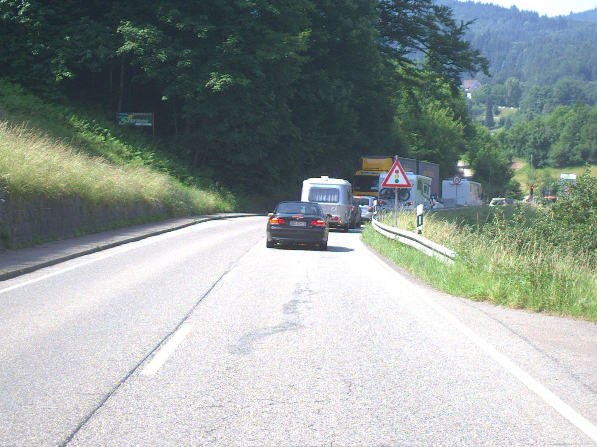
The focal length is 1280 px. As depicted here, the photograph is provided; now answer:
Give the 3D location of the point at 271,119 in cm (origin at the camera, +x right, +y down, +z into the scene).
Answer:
(-154, -594, 7355)

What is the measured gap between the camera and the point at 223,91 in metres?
70.3

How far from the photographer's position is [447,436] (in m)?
8.15

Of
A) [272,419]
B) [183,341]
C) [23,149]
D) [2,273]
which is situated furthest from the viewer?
[23,149]

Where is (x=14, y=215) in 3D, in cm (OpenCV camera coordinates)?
(-645, -18, 2914)

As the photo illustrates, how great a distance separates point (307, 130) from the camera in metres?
75.2

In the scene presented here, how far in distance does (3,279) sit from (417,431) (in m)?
13.9

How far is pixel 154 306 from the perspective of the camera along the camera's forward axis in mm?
16959

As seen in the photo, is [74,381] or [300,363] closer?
[74,381]

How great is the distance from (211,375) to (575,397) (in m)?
2.98

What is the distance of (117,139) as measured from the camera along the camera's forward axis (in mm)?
68985

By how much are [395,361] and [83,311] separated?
5.52 meters

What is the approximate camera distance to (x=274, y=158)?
7428 cm

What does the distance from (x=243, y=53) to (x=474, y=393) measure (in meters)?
60.6

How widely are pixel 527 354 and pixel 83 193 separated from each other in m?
26.8

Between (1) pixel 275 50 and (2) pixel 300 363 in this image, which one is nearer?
(2) pixel 300 363

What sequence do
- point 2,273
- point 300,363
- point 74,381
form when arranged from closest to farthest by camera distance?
point 74,381, point 300,363, point 2,273

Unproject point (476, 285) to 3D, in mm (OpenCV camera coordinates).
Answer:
(2718, 938, 19460)

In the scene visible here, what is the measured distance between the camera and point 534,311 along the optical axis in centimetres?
1761

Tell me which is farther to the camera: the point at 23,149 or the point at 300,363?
the point at 23,149

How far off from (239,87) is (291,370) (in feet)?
202

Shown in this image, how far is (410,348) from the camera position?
12.8 m

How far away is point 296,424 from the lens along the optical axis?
8.53 m
